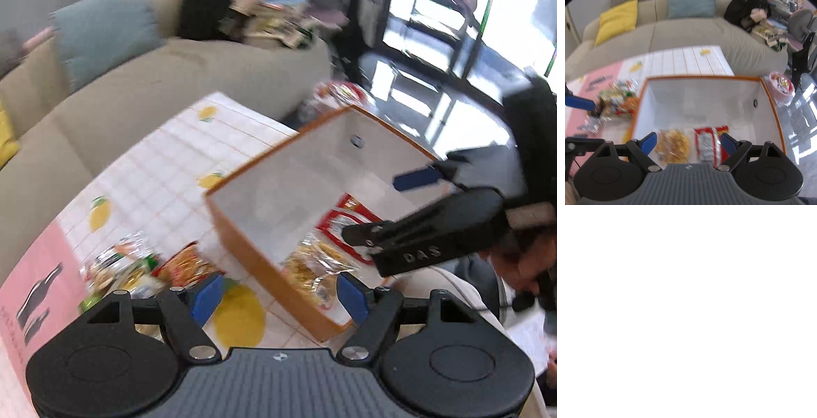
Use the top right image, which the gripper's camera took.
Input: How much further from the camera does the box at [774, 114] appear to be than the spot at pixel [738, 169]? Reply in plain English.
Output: Relative to the camera, the box at [774, 114] is deeper than the spot at pixel [738, 169] by 15.7 cm.
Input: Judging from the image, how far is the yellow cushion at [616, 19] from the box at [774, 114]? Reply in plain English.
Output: Straight-line distance, the yellow cushion at [616, 19] to the box at [774, 114]: 125.8 cm.
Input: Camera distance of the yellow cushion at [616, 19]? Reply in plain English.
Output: The depth of the yellow cushion at [616, 19] is 69.1 cm.
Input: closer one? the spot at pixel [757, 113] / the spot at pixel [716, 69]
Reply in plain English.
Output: Comparing the spot at pixel [757, 113] with the spot at pixel [716, 69], the nearer to the camera is the spot at pixel [757, 113].
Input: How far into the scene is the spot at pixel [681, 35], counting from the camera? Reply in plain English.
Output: In camera coordinates, the spot at pixel [681, 35] has a depth of 62.0 cm.
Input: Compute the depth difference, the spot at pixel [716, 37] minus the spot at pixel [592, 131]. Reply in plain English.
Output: The extra depth of the spot at pixel [716, 37] over the spot at pixel [592, 131] is 29.7 cm.
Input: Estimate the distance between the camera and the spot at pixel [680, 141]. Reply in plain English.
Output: The camera depth at the spot at pixel [680, 141] is 26.4 cm.
